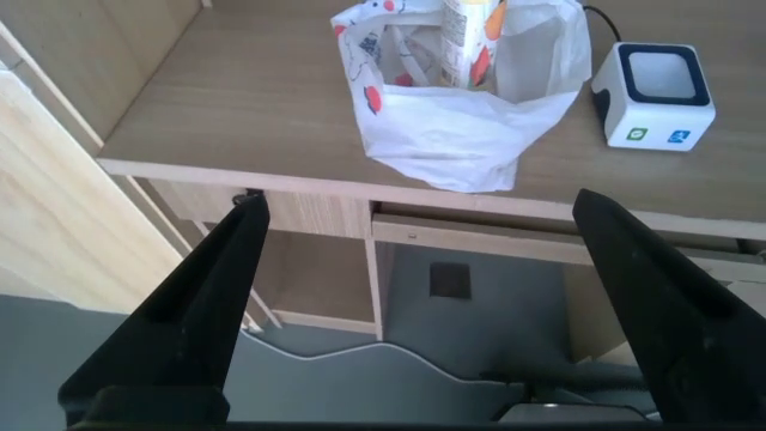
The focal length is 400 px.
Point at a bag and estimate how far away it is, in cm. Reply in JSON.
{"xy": [450, 135], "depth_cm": 38.4}
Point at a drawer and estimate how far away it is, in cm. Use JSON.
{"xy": [333, 216], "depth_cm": 52.4}
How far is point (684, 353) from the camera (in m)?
0.082
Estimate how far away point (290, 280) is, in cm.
101.6
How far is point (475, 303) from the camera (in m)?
1.100
